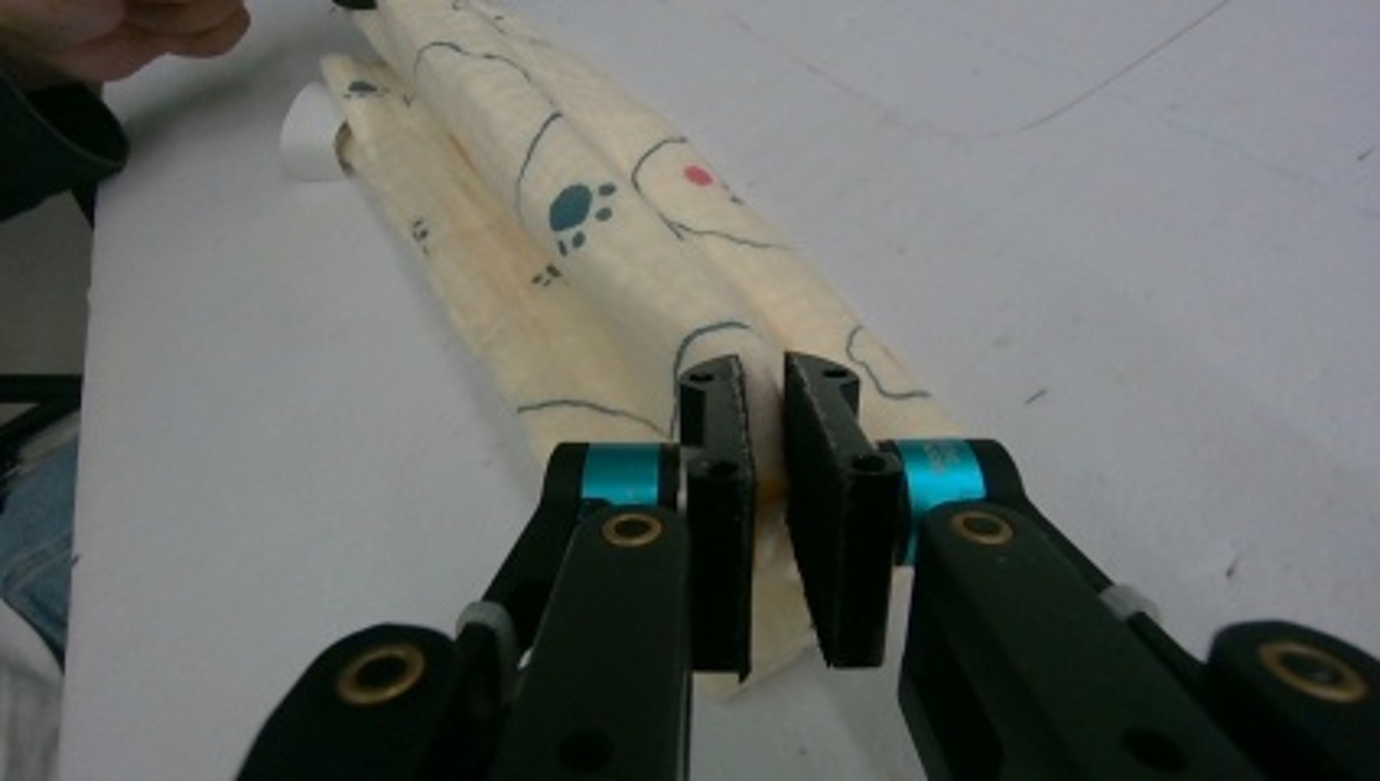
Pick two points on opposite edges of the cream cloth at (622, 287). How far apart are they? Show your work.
Actual size ≈ 8.0 cm
Endpoints: (509, 398), (728, 185)
Size in the image = √((728 − 509)² + (398 − 185)²) = 305 px
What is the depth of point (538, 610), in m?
0.07
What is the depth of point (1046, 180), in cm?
16.6
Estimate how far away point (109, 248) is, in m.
0.30
